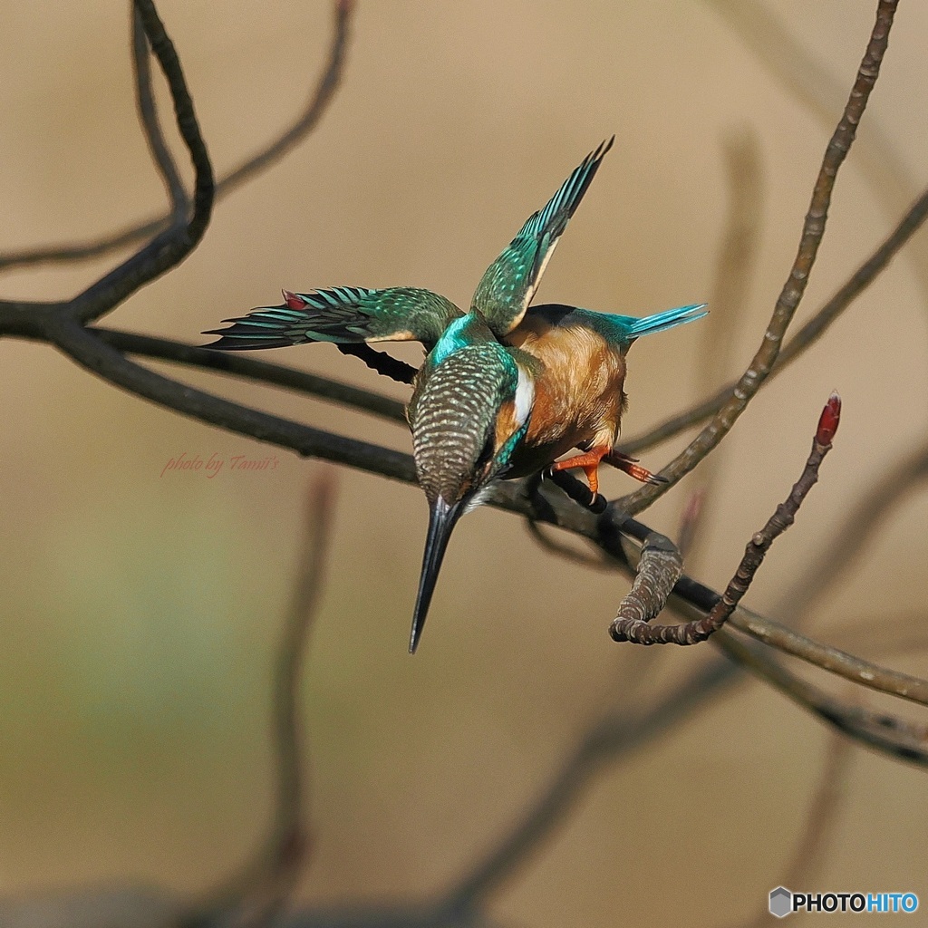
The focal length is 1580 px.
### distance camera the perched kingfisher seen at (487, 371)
Approximately 386 mm

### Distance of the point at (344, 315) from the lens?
Approximately 406 mm

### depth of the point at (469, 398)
Approximately 377 mm

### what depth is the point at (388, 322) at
Approximately 406 mm

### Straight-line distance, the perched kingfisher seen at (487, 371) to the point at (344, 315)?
Approximately 44 mm

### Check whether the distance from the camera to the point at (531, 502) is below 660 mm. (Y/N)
Y

